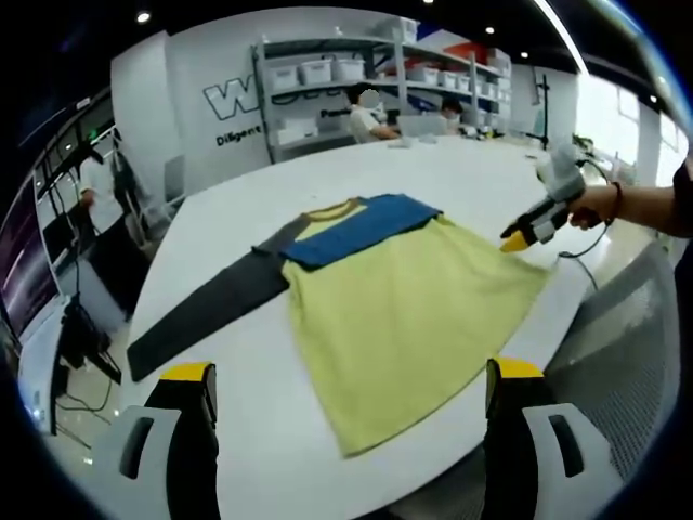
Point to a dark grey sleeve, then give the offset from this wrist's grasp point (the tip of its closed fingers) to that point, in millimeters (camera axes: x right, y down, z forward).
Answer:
(230, 290), offset (-190, -1, 205)

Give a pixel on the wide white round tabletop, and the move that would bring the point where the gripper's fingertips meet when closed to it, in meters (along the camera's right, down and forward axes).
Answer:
[217, 228], offset (-0.350, -0.134, 0.405)

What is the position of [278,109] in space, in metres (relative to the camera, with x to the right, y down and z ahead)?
(-0.815, -1.691, 2.108)

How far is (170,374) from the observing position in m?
0.070

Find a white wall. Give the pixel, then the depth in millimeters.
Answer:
(217, 119), 1837 millimeters

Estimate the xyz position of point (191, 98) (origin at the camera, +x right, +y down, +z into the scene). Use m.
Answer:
(-1.691, -1.710, 1.520)

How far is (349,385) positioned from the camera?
0.203 meters

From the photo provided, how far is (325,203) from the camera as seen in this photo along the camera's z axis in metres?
0.547

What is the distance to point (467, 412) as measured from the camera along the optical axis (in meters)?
0.160

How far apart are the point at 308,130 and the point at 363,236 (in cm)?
218.3

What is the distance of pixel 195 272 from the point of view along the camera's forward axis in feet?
1.255

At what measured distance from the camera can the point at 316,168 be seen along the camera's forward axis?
0.833 metres

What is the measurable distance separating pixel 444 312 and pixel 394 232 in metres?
0.182

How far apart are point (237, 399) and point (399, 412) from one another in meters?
0.167

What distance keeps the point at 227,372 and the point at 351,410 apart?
149mm

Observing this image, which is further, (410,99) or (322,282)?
(410,99)

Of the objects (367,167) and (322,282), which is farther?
(367,167)

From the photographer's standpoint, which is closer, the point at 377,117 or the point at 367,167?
the point at 367,167

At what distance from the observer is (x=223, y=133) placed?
6.433 ft

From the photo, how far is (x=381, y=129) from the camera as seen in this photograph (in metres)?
1.370
